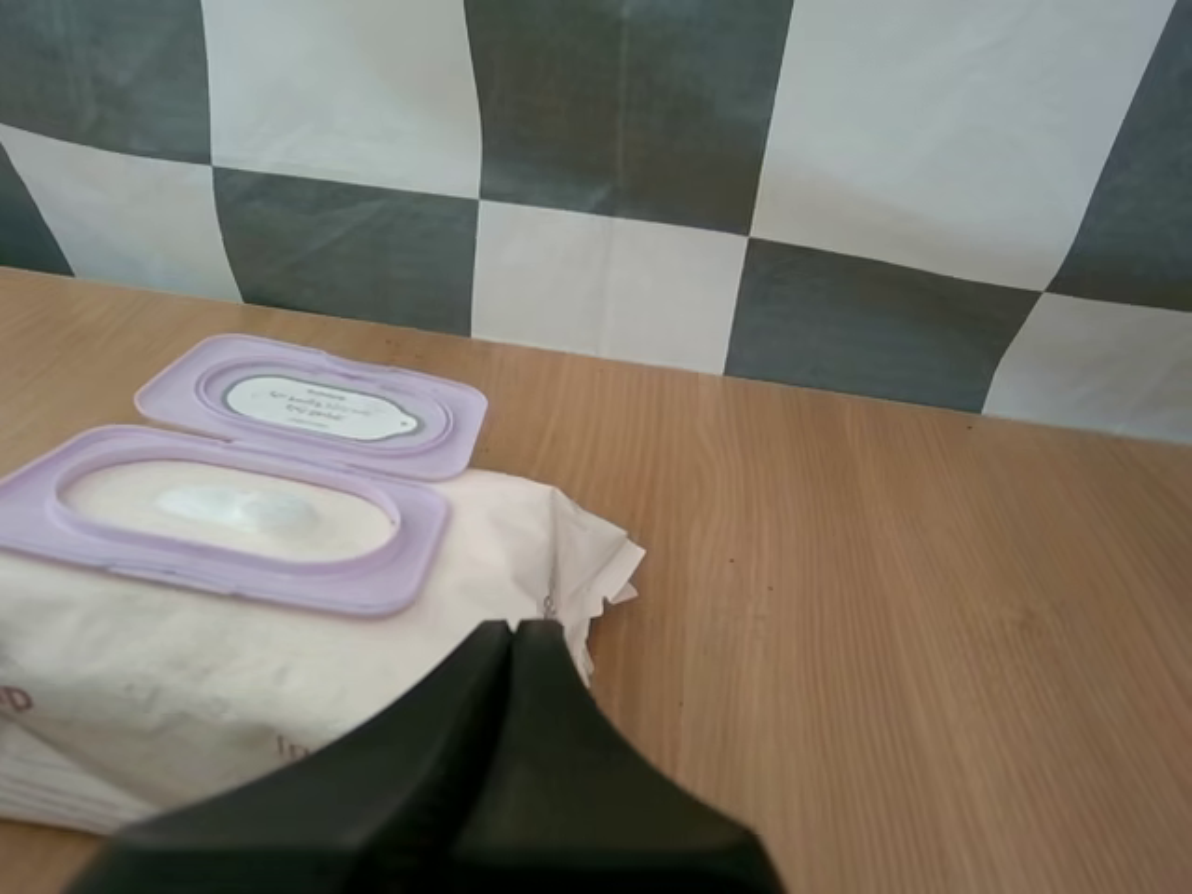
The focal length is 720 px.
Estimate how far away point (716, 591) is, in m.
0.294
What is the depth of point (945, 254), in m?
0.378
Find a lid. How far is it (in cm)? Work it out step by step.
Position in the image: (311, 405)
Endpoints: (162, 371), (474, 442)
Size in the image = √((474 − 162)² + (442 − 371)²) = 320 px
Actual size ≈ 11.0 cm
Distance = focal length × actual size / size in the image = 720 × 11.0 / 320 = 24.8 cm
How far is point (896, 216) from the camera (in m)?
0.372
